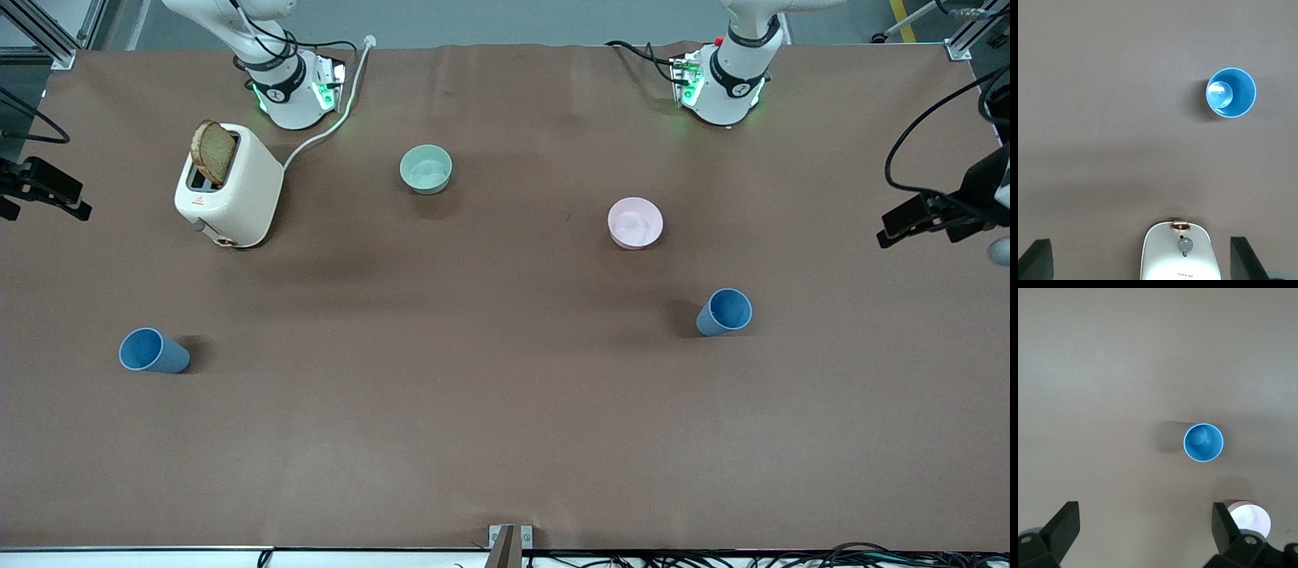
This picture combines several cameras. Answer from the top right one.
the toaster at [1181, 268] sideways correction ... Right by 4 centimetres.
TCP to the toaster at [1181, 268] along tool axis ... 29 centimetres.
